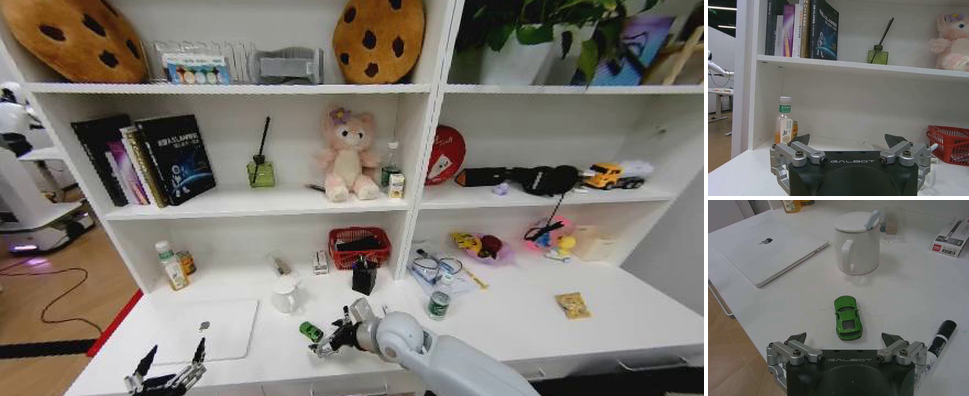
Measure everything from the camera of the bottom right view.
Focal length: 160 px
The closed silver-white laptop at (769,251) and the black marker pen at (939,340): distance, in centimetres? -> Around 41.2 cm.
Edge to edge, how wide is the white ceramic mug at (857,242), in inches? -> Around 3.4 in across.
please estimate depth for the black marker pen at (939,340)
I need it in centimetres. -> Approximately 20.5 cm.
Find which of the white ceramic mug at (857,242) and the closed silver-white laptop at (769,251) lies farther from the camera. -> The closed silver-white laptop, it's more distant.
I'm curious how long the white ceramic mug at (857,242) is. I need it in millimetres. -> About 121 mm, I think.
